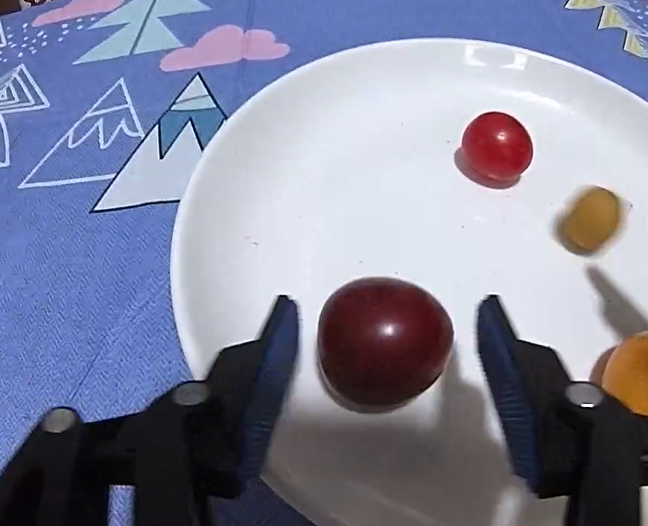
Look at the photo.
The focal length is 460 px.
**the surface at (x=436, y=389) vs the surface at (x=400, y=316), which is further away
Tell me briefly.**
The surface at (x=436, y=389).

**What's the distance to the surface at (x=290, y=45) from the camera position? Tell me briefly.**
Estimated at 27.6 centimeters.

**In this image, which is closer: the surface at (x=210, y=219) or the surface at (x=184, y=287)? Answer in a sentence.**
Pretty sure it's the surface at (x=184, y=287).

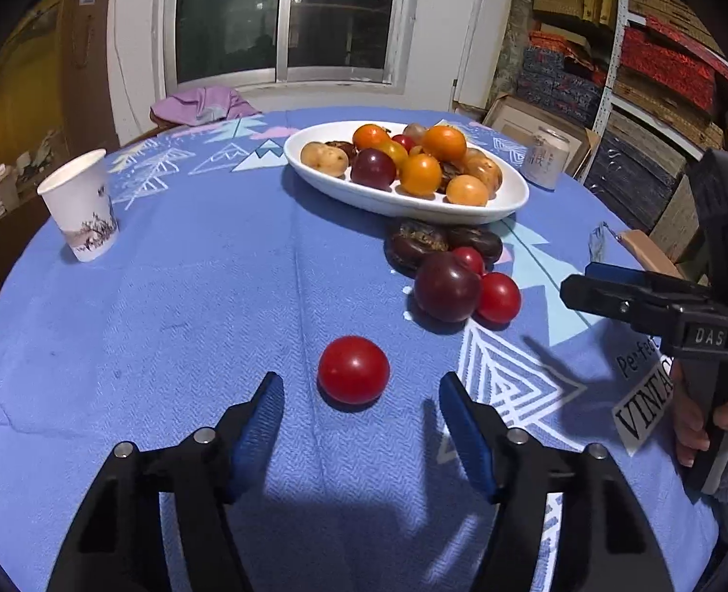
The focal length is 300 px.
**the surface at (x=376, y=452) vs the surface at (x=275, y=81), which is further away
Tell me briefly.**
The surface at (x=275, y=81).

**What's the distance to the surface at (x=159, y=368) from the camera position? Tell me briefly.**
Estimated at 12.6 centimeters.

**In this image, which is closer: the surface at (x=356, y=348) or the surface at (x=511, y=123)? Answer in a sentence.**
Pretty sure it's the surface at (x=356, y=348).

